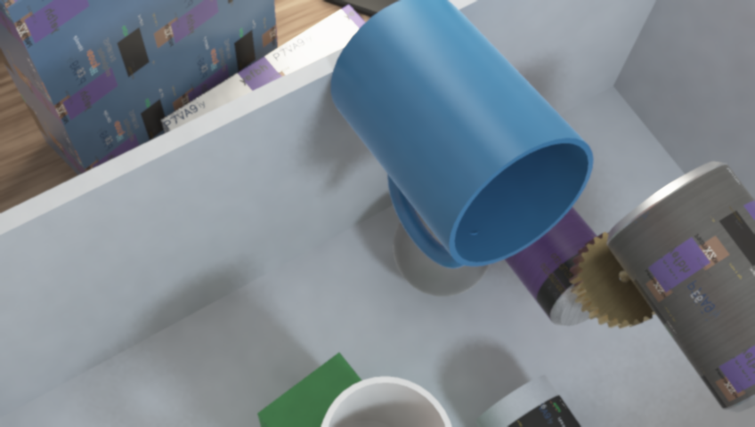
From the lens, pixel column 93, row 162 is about 667 millimetres away.
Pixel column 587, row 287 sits 542 millimetres from the camera.
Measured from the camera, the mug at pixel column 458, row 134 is 441 millimetres away.
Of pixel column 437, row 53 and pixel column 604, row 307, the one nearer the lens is pixel column 437, row 53.
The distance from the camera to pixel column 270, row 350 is 659 millimetres.
